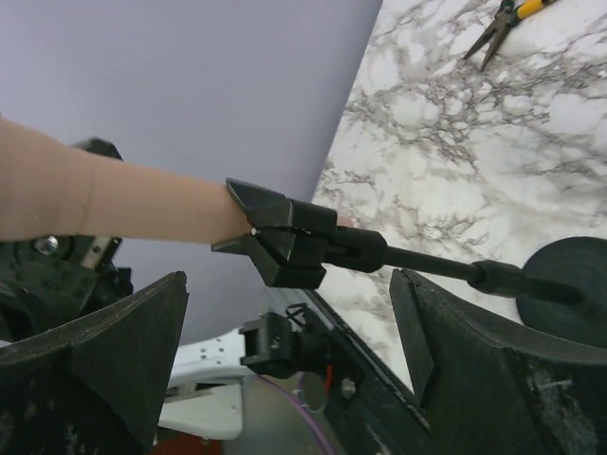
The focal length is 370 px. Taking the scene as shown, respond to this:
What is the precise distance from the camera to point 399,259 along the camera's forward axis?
21.3cm

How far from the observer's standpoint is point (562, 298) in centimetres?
30.2

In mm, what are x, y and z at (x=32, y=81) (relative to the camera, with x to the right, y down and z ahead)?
(-434, -237, 582)

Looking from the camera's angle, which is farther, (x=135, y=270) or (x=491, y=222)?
(x=135, y=270)

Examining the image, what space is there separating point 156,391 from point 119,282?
23.3cm

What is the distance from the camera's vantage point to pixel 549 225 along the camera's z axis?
36.3cm

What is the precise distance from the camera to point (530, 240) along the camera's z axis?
37.5 cm

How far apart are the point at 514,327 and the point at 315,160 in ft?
2.48

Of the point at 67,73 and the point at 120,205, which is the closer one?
the point at 120,205

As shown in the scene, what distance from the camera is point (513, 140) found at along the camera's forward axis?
1.362 feet

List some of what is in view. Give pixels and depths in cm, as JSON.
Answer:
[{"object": "clip", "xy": [285, 242], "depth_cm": 15.6}]

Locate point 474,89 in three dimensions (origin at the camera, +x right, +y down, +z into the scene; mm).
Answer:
(218, -182, 477)

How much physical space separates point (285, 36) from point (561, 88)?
50.6 centimetres

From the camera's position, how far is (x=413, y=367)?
0.422ft

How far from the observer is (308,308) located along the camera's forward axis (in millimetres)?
698

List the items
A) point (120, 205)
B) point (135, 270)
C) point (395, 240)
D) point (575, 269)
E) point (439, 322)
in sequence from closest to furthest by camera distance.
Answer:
point (439, 322)
point (120, 205)
point (575, 269)
point (395, 240)
point (135, 270)

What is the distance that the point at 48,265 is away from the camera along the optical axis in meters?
0.27

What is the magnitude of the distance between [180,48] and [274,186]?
313mm
